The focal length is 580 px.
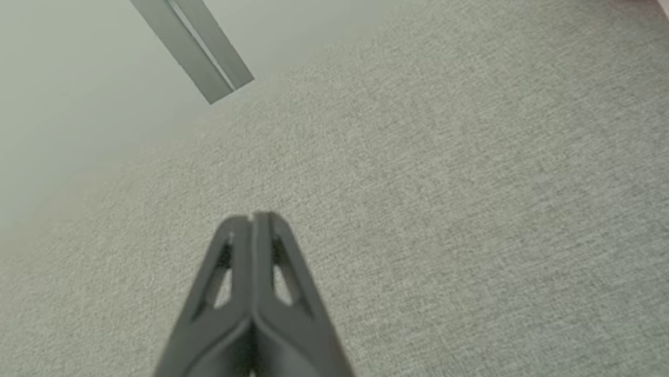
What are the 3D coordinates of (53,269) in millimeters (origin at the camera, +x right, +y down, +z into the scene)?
(-204, 60, 397)

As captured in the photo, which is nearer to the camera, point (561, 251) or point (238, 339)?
point (238, 339)

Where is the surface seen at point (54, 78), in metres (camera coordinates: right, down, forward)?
(-0.396, -0.158, 0.774)

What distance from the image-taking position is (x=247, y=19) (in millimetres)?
763

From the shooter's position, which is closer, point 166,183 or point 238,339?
point 238,339

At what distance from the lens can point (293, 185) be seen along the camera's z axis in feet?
1.066

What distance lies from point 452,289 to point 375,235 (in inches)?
1.91

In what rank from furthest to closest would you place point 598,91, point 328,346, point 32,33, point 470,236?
point 32,33 > point 598,91 > point 470,236 > point 328,346

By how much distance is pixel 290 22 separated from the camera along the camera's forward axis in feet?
2.535

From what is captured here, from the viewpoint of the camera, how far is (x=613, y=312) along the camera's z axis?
7.98 inches

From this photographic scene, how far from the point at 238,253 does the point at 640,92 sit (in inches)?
8.78

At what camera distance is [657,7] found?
0.296 meters

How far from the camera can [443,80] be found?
333 mm

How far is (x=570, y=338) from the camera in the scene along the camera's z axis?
8.00 inches

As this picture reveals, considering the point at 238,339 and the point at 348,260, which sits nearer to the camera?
the point at 238,339

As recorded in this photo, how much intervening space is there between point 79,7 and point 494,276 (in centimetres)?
68.7

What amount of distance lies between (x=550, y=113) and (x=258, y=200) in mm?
152

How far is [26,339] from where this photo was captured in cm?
34.6

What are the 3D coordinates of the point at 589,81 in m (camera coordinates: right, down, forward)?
(0.112, -0.047, 0.280)

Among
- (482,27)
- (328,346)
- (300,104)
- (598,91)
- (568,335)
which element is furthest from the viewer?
(300,104)

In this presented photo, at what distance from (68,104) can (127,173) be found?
1.355 feet

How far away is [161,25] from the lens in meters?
0.752

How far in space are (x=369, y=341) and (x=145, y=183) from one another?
0.850ft
